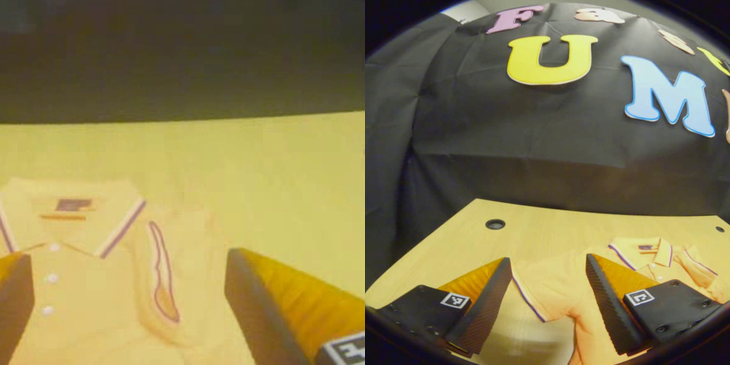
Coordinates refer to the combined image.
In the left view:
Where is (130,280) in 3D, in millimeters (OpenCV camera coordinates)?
(-45, 108, 366)

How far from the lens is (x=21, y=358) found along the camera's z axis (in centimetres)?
28.4

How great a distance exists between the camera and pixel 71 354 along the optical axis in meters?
0.296

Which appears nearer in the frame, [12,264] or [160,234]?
[12,264]

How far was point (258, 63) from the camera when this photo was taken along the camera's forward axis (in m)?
0.547

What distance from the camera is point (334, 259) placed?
396mm

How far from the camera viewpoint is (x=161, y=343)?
31.3cm

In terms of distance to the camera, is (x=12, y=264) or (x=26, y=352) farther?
(x=26, y=352)

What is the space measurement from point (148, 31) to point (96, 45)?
0.242ft

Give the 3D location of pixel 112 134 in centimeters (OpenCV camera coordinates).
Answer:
(-10.2, -7.8, 56.7)

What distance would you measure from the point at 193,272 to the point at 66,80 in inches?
13.59

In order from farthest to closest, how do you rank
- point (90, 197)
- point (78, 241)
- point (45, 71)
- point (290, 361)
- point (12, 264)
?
point (45, 71) → point (90, 197) → point (78, 241) → point (12, 264) → point (290, 361)

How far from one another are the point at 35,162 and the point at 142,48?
0.752ft

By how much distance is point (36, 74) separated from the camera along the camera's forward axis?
0.506 m

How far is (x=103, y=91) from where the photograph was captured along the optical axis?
0.547 meters

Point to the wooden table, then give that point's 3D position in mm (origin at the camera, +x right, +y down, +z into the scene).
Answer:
(322, 195), at (177, 25, 480)

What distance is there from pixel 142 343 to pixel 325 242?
225 millimetres

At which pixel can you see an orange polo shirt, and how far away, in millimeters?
(101, 342), 310 millimeters

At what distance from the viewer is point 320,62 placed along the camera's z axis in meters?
0.562
